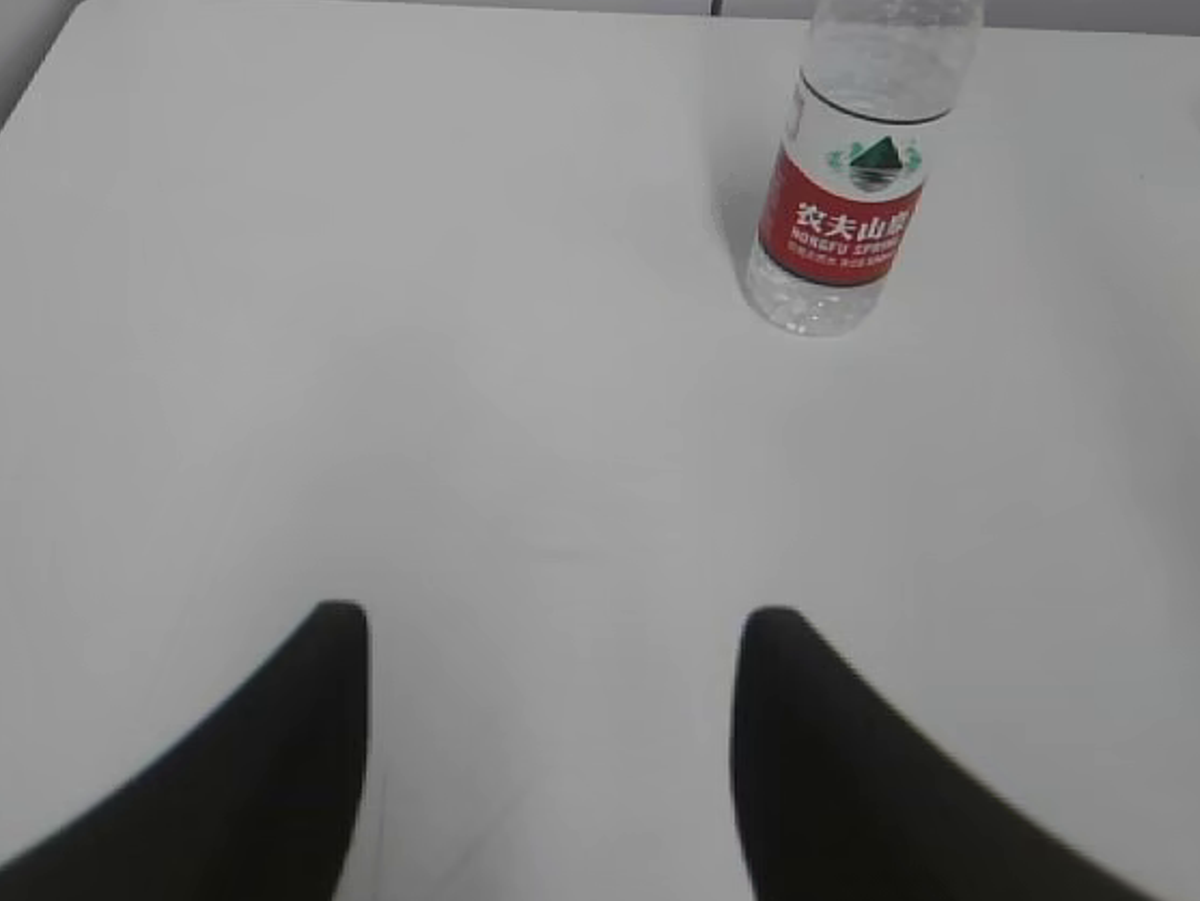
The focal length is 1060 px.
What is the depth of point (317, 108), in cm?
61.9
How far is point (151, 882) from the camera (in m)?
0.07
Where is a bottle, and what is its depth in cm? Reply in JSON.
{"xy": [895, 31], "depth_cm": 39.4}
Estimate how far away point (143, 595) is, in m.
0.39
